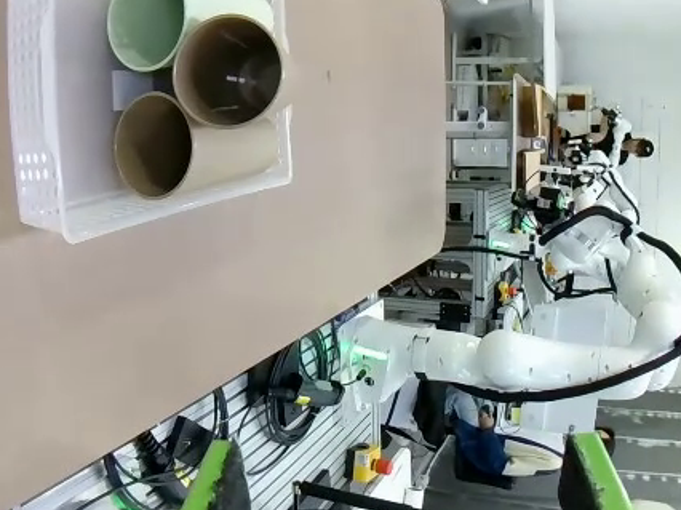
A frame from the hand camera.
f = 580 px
- Need to know the nearer one: the spot at pixel (298, 395) or the spot at pixel (55, 136).
- That's the spot at pixel (55, 136).
- depth of the spot at pixel (11, 317)
- Close to 38.6 cm.
- Tell me the distance from the viewpoint to the spot at pixel (314, 90).
- Close to 75.4 cm.
- I need to know if the spot at pixel (155, 26) is closer than 20 cm to the camera. (Y/N)
- N.
- which one closer to camera, the spot at pixel (477, 304) or the spot at pixel (72, 283)?
- The spot at pixel (72, 283), by the look of it.
